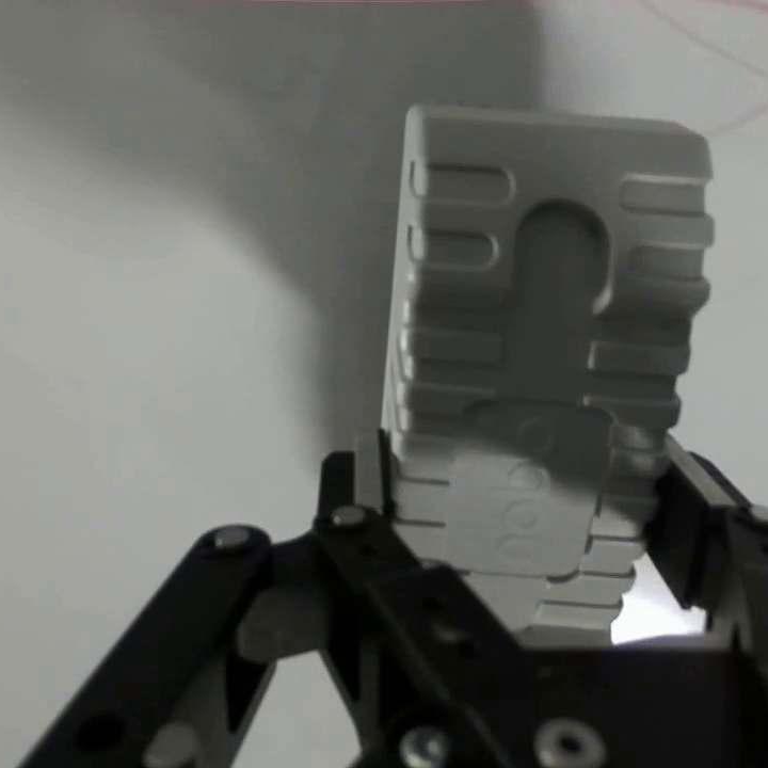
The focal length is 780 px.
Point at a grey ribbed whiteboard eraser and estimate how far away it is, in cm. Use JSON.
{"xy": [553, 241], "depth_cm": 13.7}
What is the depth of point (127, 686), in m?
0.089
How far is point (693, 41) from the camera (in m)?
0.218
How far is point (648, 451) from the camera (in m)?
0.150
